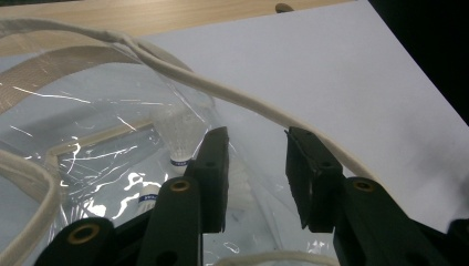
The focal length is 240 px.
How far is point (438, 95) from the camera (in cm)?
53.4
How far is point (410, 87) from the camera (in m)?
0.517
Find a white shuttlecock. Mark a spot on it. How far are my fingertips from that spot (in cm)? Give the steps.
Where the fingertips would meet: at (255, 148), depth ~ 11.4 cm
White shuttlecock: at (181, 128), depth ~ 31.9 cm
Forward = object depth - fingertip depth = 31.9 - 11.4 = 20.5 cm
Right of the fingertips ~ -8.0 cm
Down from the fingertips ~ -1.4 cm
Total distance = sqrt(forward**2 + right**2 + down**2) = sqrt(20.5**2 + (-8.0)**2 + (-1.4)**2) = 22.1 cm
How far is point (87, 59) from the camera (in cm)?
21.3
